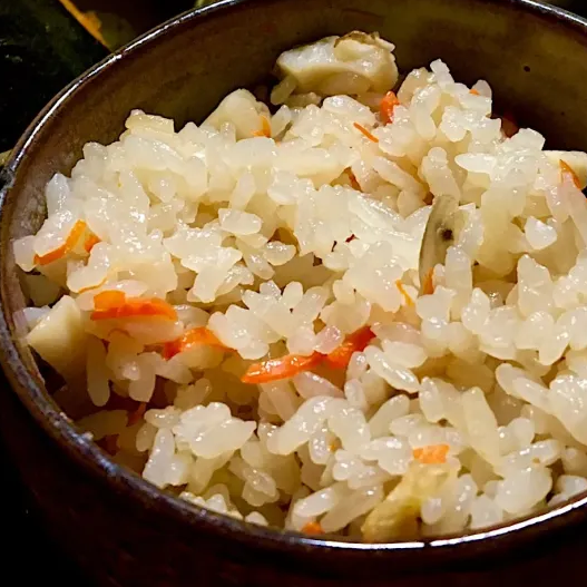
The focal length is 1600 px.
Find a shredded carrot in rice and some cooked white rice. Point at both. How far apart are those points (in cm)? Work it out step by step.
Shredded carrot in rice: at (280, 368), depth ≈ 23.9 cm
Cooked white rice: at (354, 307), depth ≈ 24.4 cm
Gap across the image ≈ 1.4 cm
Depth gap = 24.4 - 23.9 = 0.5 cm
Total distance = sqrt(gap across the image^2 + depth gap^2) = sqrt(1.4^2 + 0.5^2) = 1.5 cm
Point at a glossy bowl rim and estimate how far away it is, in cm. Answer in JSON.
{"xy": [458, 544], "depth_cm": 20.2}
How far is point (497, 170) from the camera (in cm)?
25.9
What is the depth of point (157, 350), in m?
0.242
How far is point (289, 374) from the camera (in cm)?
23.9
